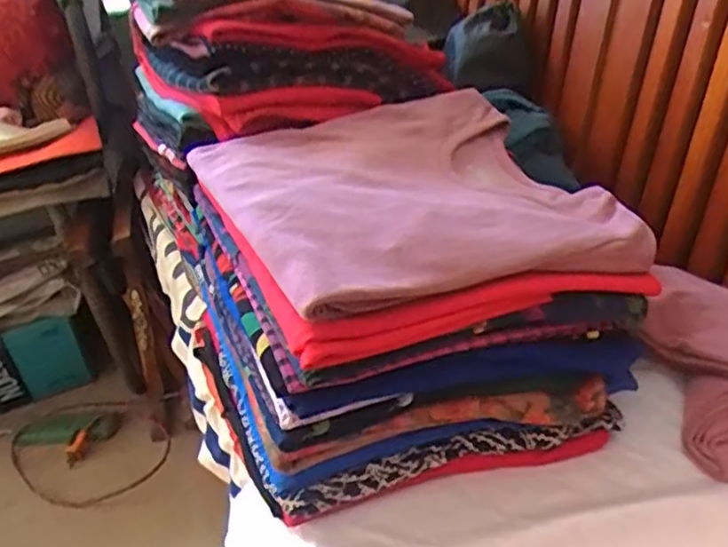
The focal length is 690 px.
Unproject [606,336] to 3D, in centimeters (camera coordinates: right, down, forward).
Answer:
(19.1, 4.9, 54.3)

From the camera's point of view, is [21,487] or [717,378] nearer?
[717,378]

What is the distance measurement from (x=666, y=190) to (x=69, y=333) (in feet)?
3.145

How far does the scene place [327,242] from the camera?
1.596 feet

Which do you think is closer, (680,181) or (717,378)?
(717,378)

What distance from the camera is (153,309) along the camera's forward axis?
42.99 inches

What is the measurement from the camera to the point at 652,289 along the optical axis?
0.524 m

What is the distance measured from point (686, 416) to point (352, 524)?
0.288m

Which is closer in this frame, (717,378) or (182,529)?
(717,378)

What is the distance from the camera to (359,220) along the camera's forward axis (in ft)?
1.663

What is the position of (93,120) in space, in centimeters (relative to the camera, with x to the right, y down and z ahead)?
(-42.9, -24.3, 109.7)

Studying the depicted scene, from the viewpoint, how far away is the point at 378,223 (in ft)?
1.647

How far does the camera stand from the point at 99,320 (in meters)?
1.139

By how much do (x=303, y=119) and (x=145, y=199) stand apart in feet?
1.280

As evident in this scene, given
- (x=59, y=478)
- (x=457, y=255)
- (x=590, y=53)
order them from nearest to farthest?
1. (x=457, y=255)
2. (x=590, y=53)
3. (x=59, y=478)

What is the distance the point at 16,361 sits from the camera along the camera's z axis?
1.184 metres

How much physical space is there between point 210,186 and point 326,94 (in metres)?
0.174

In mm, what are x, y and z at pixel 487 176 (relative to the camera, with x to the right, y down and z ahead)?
(115, -91, 644)

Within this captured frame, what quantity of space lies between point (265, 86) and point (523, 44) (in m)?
0.403

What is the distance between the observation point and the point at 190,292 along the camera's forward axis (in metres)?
0.801

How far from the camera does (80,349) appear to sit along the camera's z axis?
1192 mm

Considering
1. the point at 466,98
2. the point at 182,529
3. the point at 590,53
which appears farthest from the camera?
the point at 182,529

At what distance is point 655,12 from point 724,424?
0.446 metres
